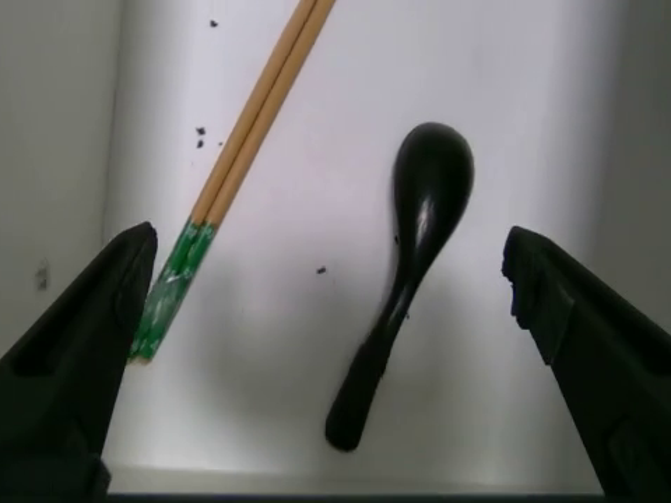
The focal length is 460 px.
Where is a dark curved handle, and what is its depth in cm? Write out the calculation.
Pixel: (345, 424)
Edges: (337, 447), (374, 340)
Apparent size = √((374 − 337)² + (447 − 340)²) = 113 px
Actual size ≈ 5.6 cm
Depth = focal length × actual size / apparent size = 460 × 5.6 / 113 = 22.8 cm
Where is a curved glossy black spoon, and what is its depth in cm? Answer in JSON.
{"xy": [435, 165], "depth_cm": 20.1}
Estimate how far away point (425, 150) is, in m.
0.203
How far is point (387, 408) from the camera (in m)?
0.221
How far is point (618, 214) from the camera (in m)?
0.214
